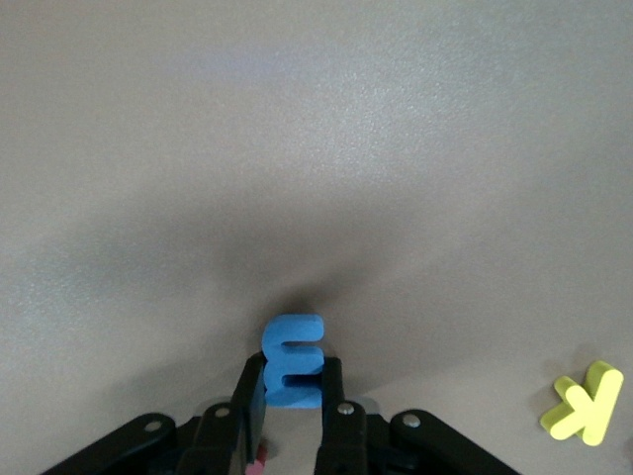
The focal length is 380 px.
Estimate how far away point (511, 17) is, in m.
0.14
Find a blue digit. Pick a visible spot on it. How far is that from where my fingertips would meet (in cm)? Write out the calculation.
Where the fingertips would meet: at (293, 378), depth: about 16.4 cm
Blue digit: at (289, 361), depth: about 14.5 cm
Ahead = object depth - fingertip depth = 14.5 - 16.4 = -1.9 cm
Right of the fingertips: about 0.0 cm
Down from the fingertips: about -1.3 cm
Distance = sqrt(ahead^2 + right^2 + down^2) = sqrt((-1.9)^2 + 0.0^2 + (-1.3)^2) = 2.3 cm
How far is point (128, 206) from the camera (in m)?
0.14
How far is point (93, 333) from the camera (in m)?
0.15
